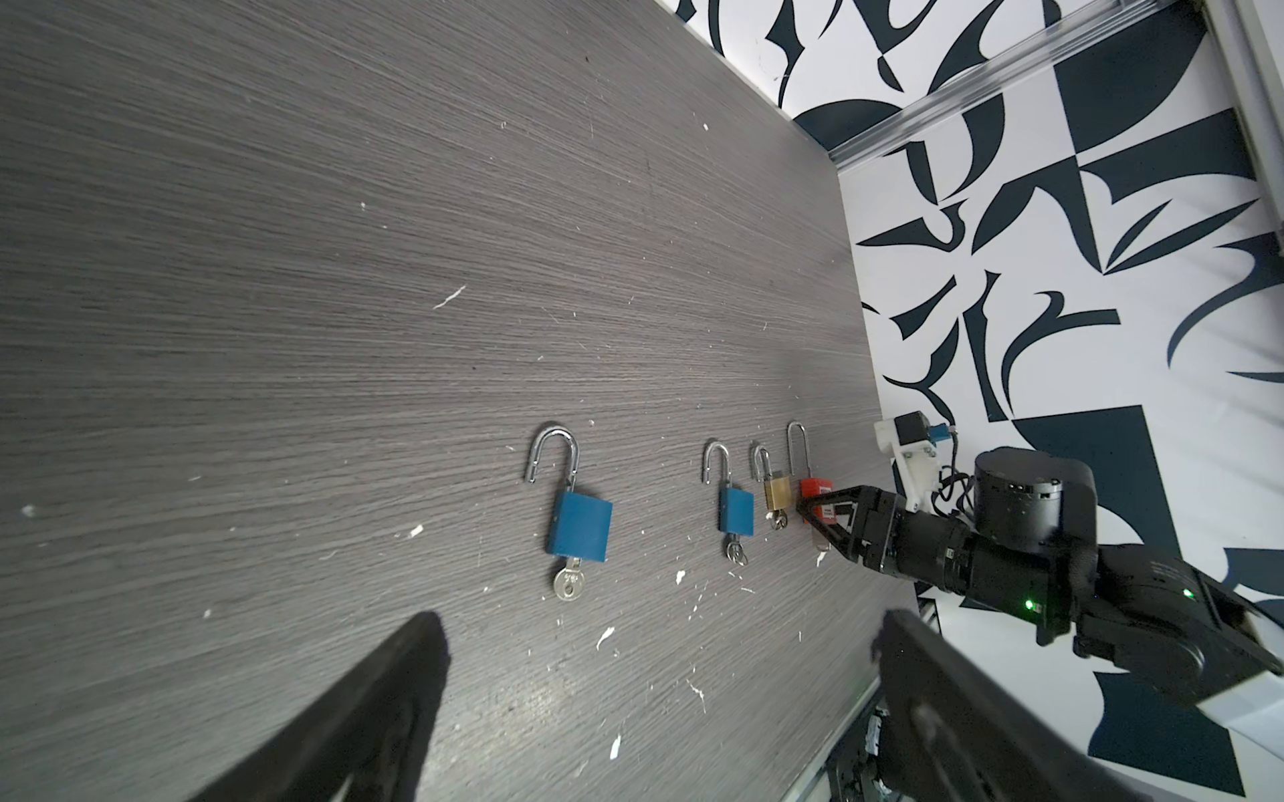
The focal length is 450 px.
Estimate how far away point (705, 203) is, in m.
0.462
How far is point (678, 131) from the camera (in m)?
0.448
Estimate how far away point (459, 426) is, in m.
0.242
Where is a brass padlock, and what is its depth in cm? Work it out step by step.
Location: (778, 488)
Edges: (762, 444), (787, 523)
Apparent span = √((787 − 762)² + (523 − 444)²) = 83 px
Actual span ≈ 8.1 cm
Depth = focal length × actual span / apparent span = 450 × 8.1 / 83 = 43.9 cm
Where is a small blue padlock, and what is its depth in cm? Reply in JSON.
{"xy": [582, 513], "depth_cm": 27.3}
